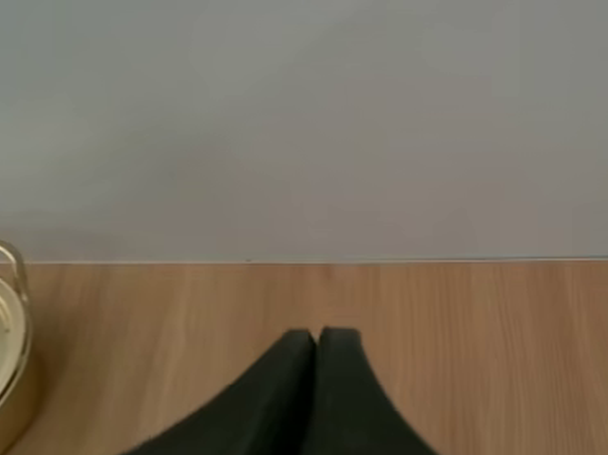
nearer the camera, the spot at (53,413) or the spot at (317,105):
The spot at (317,105).
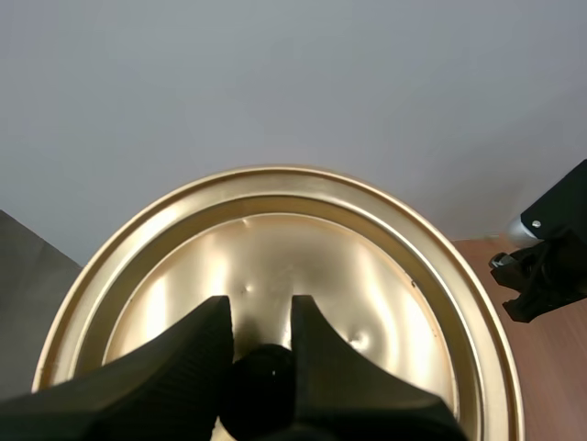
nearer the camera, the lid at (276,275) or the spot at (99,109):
The lid at (276,275).
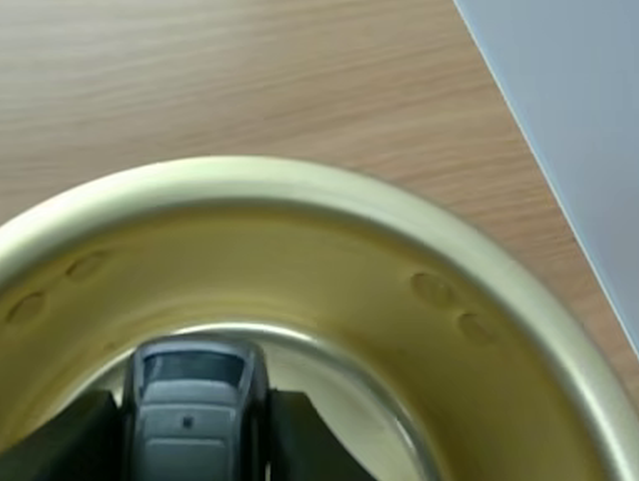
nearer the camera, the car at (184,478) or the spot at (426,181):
The car at (184,478).
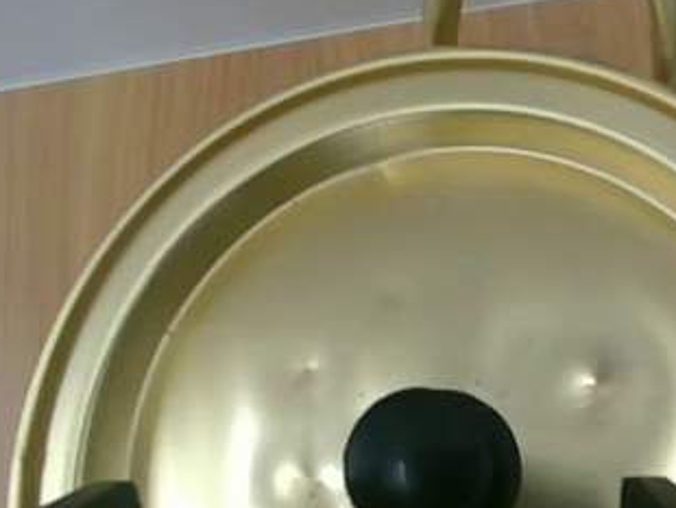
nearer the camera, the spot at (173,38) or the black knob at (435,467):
The black knob at (435,467).
